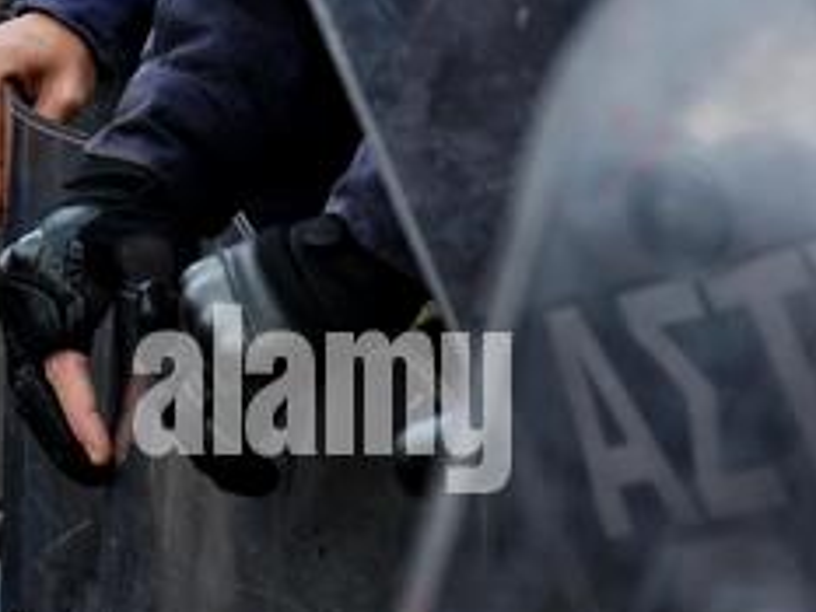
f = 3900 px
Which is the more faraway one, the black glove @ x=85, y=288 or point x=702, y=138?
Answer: the black glove @ x=85, y=288
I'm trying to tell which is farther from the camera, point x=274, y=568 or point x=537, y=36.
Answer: point x=274, y=568
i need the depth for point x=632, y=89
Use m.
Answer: 1.87 m
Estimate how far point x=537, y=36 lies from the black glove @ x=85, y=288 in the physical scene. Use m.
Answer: 0.54 m
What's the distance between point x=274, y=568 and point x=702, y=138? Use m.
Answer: 0.69 m
